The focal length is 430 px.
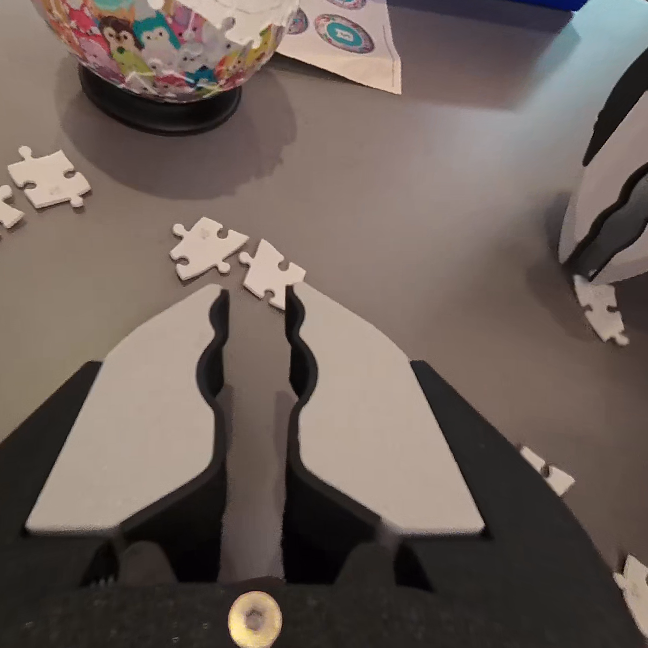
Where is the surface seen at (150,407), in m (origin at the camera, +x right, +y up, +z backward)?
(-0.034, -0.016, -0.078)

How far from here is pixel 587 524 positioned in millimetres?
218

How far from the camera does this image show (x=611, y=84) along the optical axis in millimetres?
406

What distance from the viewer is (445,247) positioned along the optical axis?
261 millimetres

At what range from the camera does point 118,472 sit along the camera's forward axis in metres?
0.07

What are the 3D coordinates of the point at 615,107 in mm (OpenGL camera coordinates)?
(147, 113, -250)

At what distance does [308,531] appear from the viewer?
0.07 metres

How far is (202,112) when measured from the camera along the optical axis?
0.23 m

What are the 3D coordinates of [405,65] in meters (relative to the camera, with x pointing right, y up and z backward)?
(0.054, 0.187, -0.323)

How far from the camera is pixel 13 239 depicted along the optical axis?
17.1cm

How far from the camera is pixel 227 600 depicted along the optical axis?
0.163ft

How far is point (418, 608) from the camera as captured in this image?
0.05 meters
